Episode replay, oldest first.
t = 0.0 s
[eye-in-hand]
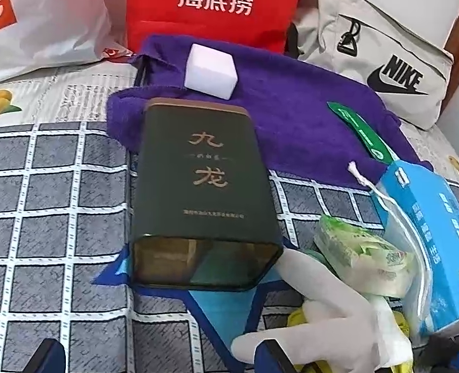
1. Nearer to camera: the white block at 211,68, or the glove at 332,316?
glove
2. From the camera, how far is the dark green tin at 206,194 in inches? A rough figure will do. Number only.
6
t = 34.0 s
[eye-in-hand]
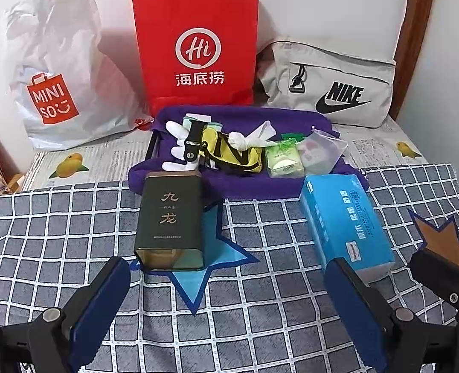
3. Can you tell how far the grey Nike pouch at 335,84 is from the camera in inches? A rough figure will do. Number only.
20
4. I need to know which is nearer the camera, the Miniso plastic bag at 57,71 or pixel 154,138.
Miniso plastic bag at 57,71
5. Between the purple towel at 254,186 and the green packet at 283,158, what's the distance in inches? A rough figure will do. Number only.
3
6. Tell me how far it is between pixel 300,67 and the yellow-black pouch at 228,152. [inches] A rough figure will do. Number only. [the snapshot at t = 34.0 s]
10
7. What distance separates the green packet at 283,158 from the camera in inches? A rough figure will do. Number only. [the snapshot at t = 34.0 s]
16
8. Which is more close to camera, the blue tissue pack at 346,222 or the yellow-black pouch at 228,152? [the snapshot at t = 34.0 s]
blue tissue pack
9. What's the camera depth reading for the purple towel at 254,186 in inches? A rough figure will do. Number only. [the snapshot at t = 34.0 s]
15
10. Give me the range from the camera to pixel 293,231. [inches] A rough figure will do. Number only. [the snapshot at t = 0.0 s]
10
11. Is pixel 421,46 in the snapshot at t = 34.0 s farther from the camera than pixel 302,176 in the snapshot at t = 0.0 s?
yes
